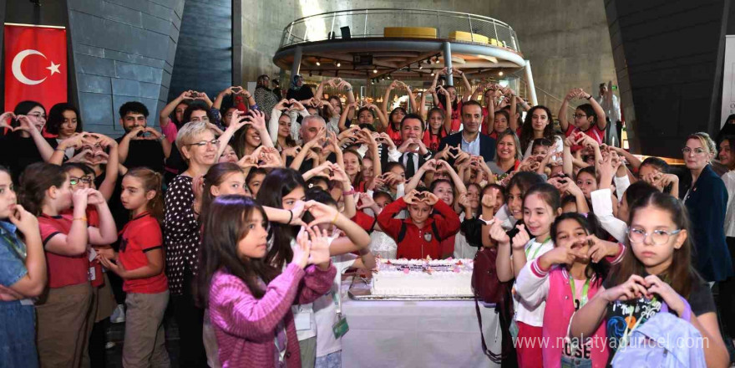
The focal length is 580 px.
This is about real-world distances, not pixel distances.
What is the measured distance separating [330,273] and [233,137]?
2.68 meters

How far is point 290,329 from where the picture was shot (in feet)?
8.14

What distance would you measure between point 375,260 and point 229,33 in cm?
1003

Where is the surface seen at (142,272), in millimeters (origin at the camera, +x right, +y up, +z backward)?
(-1327, -520, -3395)

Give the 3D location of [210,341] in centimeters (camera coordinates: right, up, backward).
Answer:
(-81, -81, -298)

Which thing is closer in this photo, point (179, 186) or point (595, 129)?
point (179, 186)

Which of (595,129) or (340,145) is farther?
(595,129)

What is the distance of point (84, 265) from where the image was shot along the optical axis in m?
3.40

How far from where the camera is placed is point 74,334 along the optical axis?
3.27 metres

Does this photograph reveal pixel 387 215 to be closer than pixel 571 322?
No

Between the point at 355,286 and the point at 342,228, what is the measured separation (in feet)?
3.19

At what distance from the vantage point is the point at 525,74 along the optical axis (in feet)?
51.1

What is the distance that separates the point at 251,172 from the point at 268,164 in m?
0.19

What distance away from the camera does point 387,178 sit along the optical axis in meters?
4.90

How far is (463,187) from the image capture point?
4.59 m

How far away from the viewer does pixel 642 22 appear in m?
8.61

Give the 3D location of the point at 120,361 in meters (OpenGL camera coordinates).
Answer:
(-1.77, -1.28, -4.14)

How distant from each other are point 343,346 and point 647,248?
5.78ft

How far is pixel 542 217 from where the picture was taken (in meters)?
3.00

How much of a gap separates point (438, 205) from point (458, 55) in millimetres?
9907

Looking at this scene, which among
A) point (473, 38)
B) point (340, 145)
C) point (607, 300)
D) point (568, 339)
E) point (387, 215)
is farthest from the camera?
point (473, 38)

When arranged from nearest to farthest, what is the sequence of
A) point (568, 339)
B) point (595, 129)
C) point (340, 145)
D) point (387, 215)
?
1. point (568, 339)
2. point (387, 215)
3. point (340, 145)
4. point (595, 129)

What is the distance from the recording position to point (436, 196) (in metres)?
4.22
